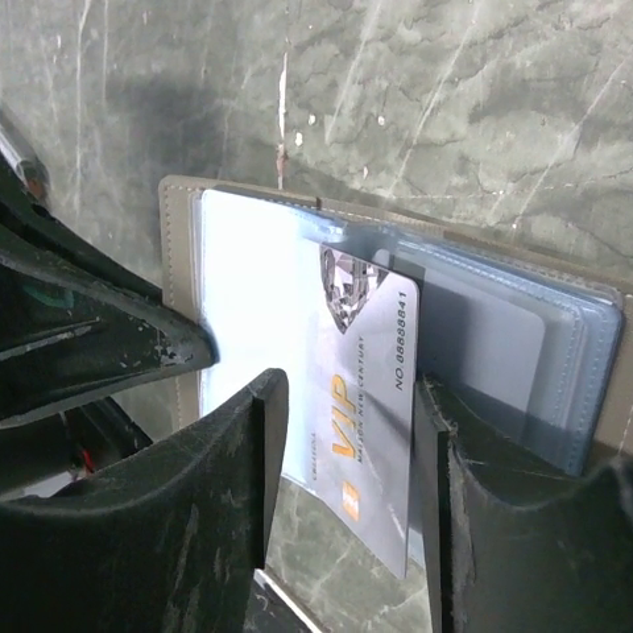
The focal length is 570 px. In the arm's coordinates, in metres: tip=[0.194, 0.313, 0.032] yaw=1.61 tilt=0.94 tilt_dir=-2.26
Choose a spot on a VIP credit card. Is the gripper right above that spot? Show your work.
VIP credit card: at (367, 306)
Spot straight below the gripper: (362, 380)
Error right in the picture ~ 0.002 m
Error up in the picture ~ 0.021 m
Picture right, in the arm's axes = (cos(yaw), sin(yaw)) = (cos(1.61), sin(1.61)) = (-0.039, 0.999)
Picture up, in the arm's axes = (-sin(yaw), cos(yaw)) = (-0.999, -0.039)
Move = error right * picture right + error up * picture up = 0.002 * (-0.039, 0.999) + 0.021 * (-0.999, -0.039) = (-0.021, 0.001) m
Goal = tip + move = (0.194, 0.313) + (-0.021, 0.001) = (0.173, 0.314) m
Distance to move = sqrt((-0.021)**2 + 0.001**2) = 0.021 m
Lined up (within 0.02 m)? 0.021 >= 0.02, so no
